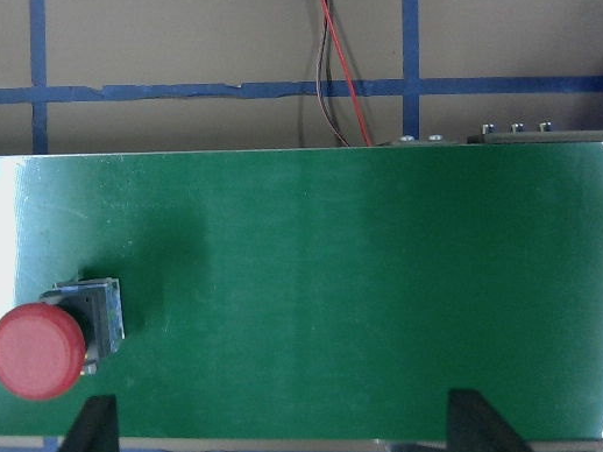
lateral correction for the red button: Left: 3.7 inches.
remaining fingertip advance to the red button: 2.4 inches.
